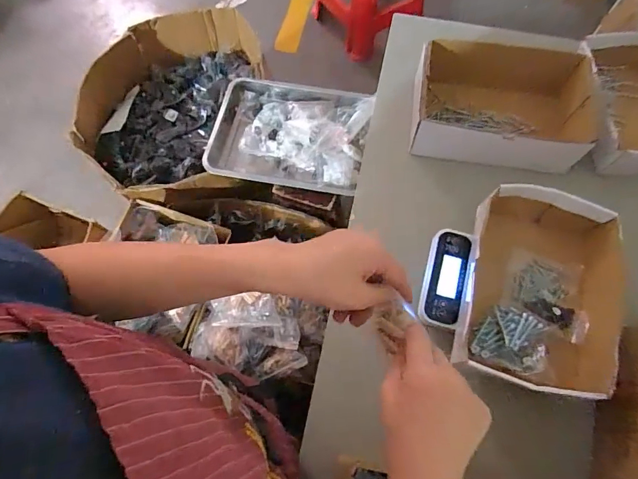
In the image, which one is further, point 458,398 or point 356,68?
point 356,68

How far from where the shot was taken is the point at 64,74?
200.7cm

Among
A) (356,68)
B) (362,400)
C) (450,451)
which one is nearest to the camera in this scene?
(450,451)

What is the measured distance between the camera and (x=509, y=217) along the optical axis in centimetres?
58.7

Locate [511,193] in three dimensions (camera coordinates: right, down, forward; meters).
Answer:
(0.257, -0.062, 0.543)

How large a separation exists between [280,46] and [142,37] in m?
0.858

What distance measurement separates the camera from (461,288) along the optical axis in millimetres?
571

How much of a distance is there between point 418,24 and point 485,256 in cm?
44.0

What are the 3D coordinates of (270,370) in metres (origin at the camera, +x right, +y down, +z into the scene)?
(-0.104, 0.278, 0.865)

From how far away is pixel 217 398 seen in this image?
0.327 metres

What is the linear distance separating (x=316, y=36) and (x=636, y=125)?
1472 mm

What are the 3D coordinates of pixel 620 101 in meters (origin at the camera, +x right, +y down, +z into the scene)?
(0.536, -0.246, 0.722)

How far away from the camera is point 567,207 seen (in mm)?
533

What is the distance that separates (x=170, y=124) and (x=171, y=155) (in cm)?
11.2

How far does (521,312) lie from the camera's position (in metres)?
0.519

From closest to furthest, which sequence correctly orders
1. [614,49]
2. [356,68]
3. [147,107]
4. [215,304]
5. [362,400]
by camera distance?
[362,400], [614,49], [215,304], [147,107], [356,68]

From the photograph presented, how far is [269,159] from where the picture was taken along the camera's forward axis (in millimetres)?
999

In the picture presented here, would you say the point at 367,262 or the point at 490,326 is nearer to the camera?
the point at 367,262

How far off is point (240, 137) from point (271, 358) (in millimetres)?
537

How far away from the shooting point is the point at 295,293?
346 mm

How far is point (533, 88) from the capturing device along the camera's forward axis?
676 millimetres

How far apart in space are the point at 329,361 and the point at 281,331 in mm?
336
